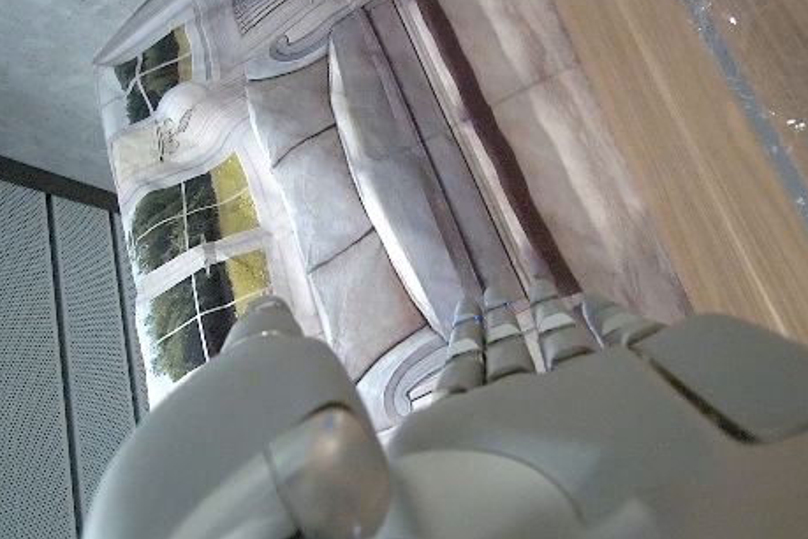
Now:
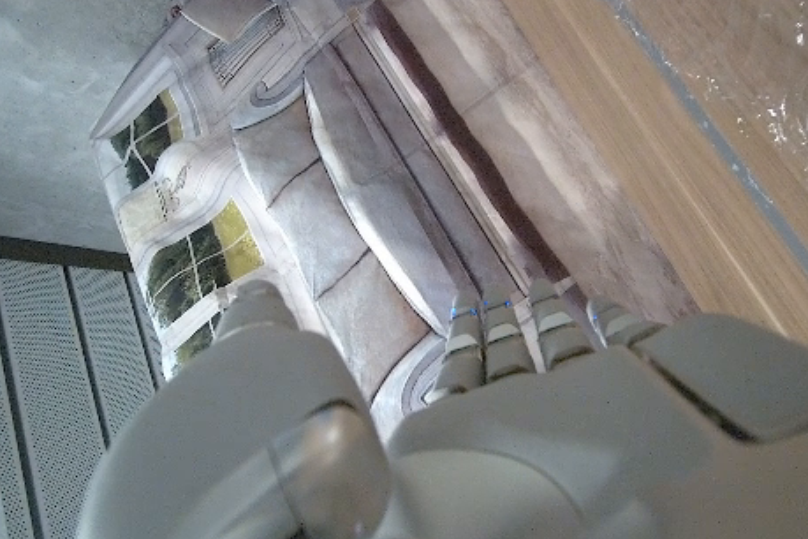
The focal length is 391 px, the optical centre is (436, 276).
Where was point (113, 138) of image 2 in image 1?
[118, 67]
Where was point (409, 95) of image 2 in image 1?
[438, 76]
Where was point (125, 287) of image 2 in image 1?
[109, 228]
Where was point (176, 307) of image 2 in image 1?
[159, 255]
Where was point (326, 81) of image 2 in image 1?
[353, 47]
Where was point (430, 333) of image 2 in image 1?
[425, 328]
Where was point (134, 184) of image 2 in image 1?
[133, 118]
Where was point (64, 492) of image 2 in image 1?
[11, 422]
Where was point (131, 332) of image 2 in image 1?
[107, 272]
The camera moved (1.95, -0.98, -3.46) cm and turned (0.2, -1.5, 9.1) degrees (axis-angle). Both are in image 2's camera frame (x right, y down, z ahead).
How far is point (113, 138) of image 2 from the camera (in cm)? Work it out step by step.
In image 1: (118, 67)
Lens distortion: small, but non-square pixels can throw off triangulation
Depth ≈ 93.1 cm
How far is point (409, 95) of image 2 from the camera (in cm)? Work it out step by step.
In image 1: (438, 76)
Lens distortion: small, but non-square pixels can throw off triangulation
Depth ≈ 68.5 cm
